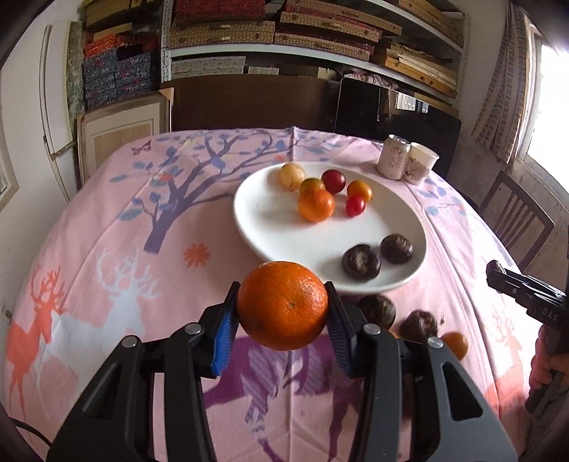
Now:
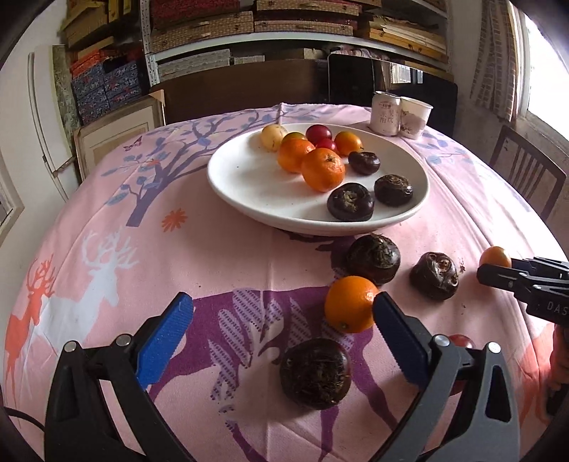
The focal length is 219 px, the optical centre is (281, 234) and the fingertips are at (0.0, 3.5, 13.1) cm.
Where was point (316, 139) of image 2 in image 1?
[331, 186]
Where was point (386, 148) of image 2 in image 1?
[392, 201]
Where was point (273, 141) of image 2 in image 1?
[291, 181]
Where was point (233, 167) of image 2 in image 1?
[255, 206]
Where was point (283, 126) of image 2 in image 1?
[301, 166]
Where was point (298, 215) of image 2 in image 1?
[315, 268]
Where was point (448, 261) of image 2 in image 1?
[432, 319]
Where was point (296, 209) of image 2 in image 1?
[314, 261]
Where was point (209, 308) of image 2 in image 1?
[240, 348]
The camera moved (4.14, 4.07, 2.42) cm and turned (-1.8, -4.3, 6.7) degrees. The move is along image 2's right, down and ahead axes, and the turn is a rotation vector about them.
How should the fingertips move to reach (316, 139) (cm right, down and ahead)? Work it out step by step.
In image 1: (331, 186)
Lens distortion: too large to triangulate
Depth ≈ 29.1 cm
Right of the camera ≈ 5.0 cm
Down from the camera ≈ -13.6 cm
From the fingertips = (right, down, depth) - fingertips = (5.0, -13.6, 29.1) - (0.0, 3.5, 13.1) = (5.0, -17.1, 16.0) cm
If I closed now, would that point be between the fingertips? no
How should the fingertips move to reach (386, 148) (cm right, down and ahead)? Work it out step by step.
In image 1: (392, 201)
Lens distortion: too large to triangulate
Depth ≈ 27.7 cm
Right of the camera ≈ 15.3 cm
Down from the camera ≈ -12.6 cm
From the fingertips = (right, down, depth) - fingertips = (15.3, -12.6, 27.7) - (0.0, 3.5, 13.1) = (15.3, -16.1, 14.6) cm
If I closed now, would that point be between the fingertips? no
